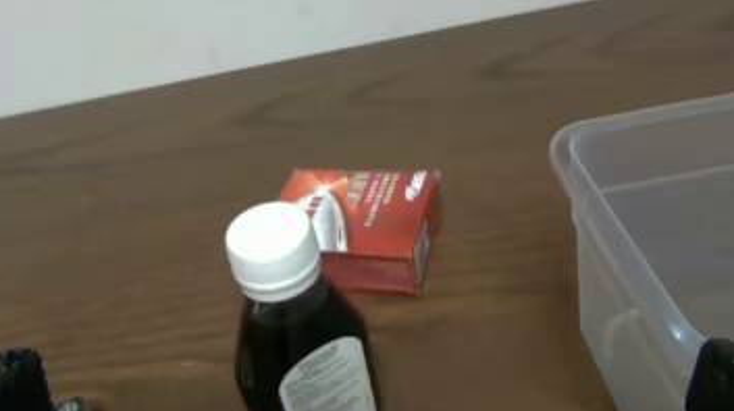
**Question:** Judging by the image, how wide do you think the white cap located at (271, 235) is? Use centimeters. Reply in plain English.
**Answer:** Somewhere near 2.9 centimetres.

**Question:** How far off is the white cap located at (271, 235) from whoever took this picture? Use centimeters. Reply in plain English.
**Answer:** Estimated at 22.2 centimetres.

